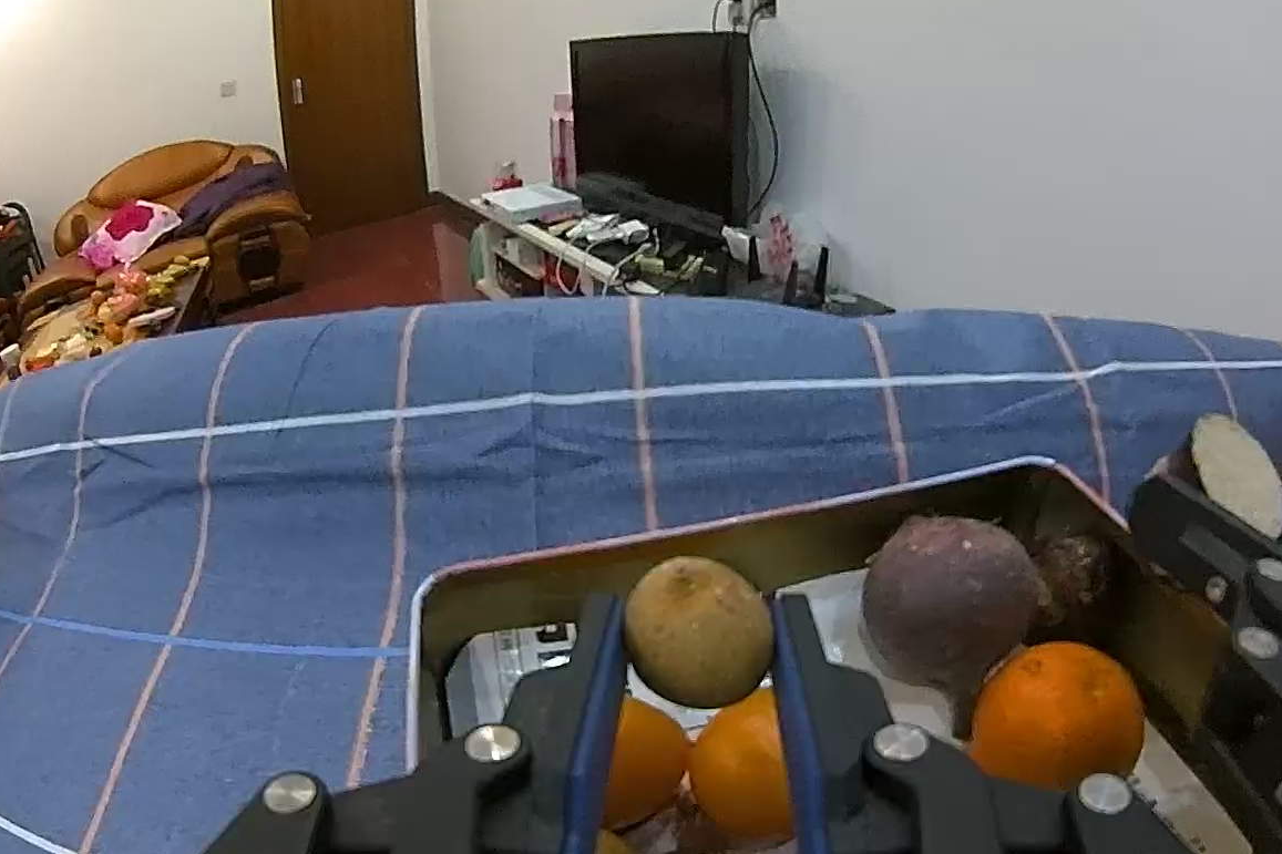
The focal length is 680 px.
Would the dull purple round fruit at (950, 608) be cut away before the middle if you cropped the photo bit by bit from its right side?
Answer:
yes
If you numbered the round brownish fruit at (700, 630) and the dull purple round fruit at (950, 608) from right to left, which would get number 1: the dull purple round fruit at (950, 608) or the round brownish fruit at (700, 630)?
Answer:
the dull purple round fruit
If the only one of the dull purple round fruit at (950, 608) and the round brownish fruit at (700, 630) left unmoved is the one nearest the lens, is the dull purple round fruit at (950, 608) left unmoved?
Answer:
no
